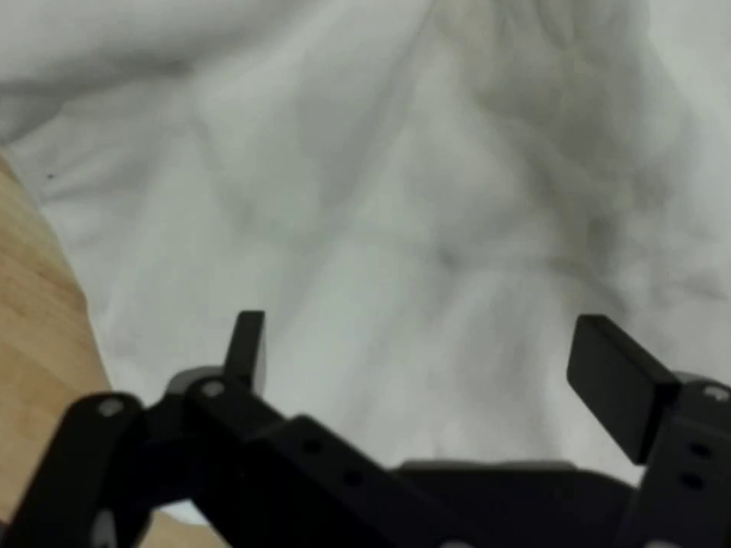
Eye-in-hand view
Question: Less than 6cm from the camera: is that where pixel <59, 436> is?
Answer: no

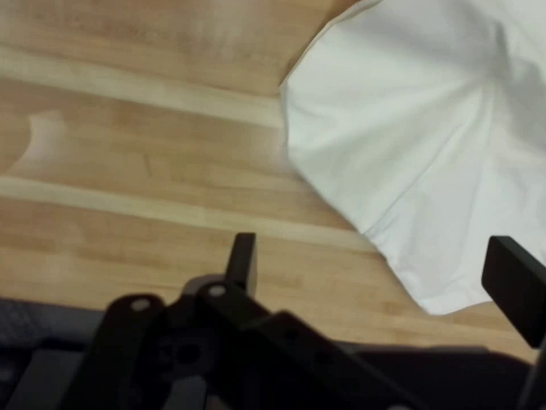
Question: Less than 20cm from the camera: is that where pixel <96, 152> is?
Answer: no

